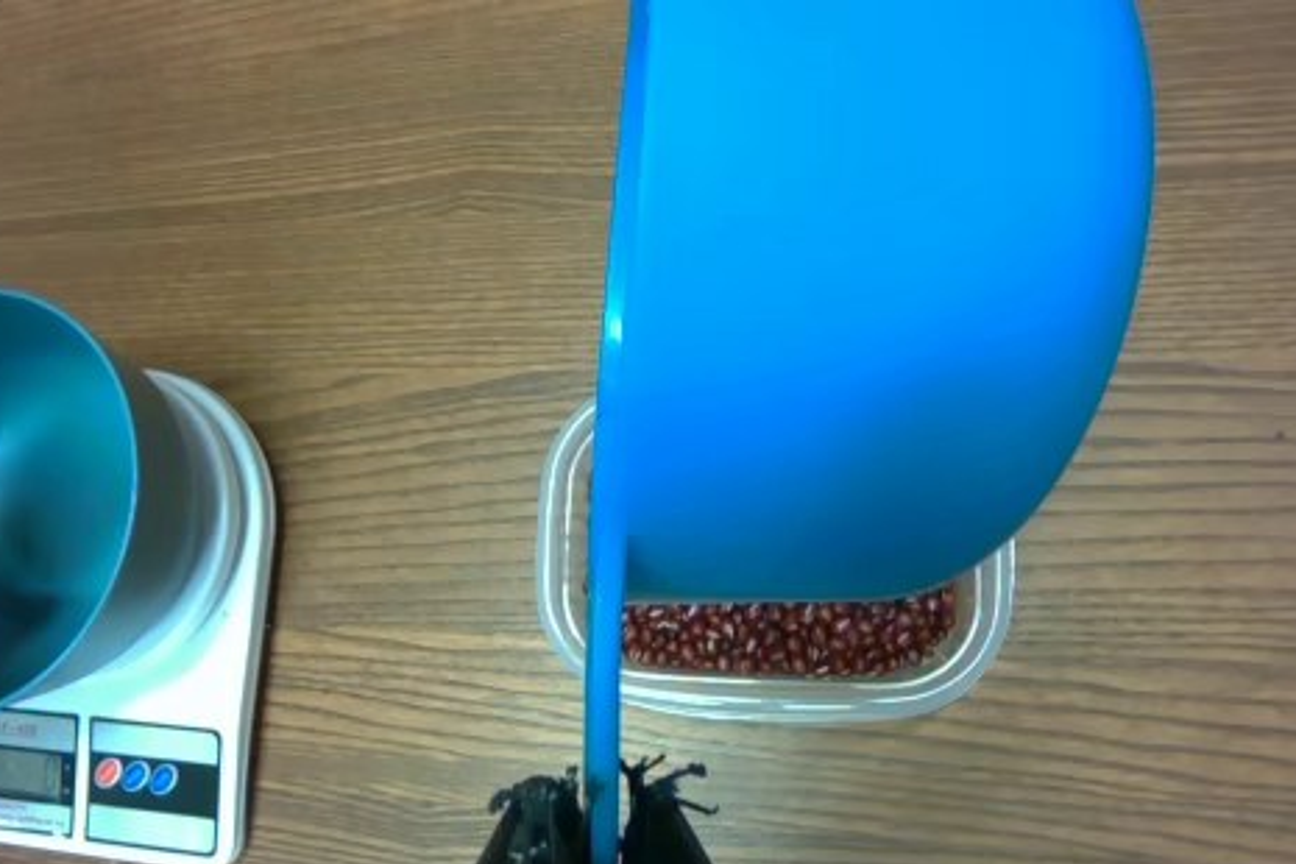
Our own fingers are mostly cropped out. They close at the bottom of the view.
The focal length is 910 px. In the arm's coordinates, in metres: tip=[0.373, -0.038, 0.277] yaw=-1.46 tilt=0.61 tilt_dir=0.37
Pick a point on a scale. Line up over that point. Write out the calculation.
Scale: at (98, 770)
Spot straight below the gripper: (734, 703)
Error right in the picture ≈ -0.286 m
Error up in the picture ≈ -0.039 m
Picture right, in the arm's axes = (cos(yaw), sin(yaw)) = (cos(-1.46), sin(-1.46)) = (0.111, -0.994)
Picture up, in the arm's axes = (-sin(yaw), cos(yaw)) = (0.994, 0.111)
Move = error right × picture right + error up × picture up = -0.286 × (0.111, -0.994) + (-0.039) × (0.994, 0.111) = (-0.071, 0.280) m
Goal = tip + move = (0.373, -0.038) + (-0.071, 0.280) = (0.302, 0.242) m
Length of the move = √((-0.071)² + 0.280²) = 0.289 m
Already lined up (within 0.02 m)? 0.289 ≥ 0.02, so no
